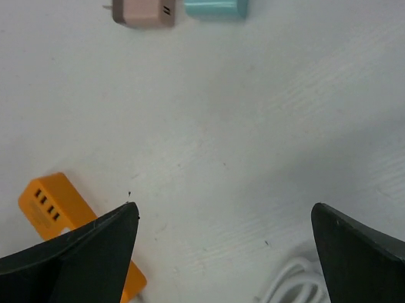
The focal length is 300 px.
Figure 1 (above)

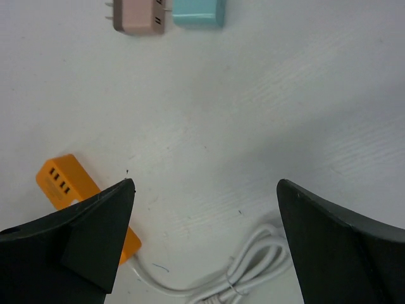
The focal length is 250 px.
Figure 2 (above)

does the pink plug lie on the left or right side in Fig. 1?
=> left
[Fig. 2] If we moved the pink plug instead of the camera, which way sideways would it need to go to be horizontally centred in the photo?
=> right
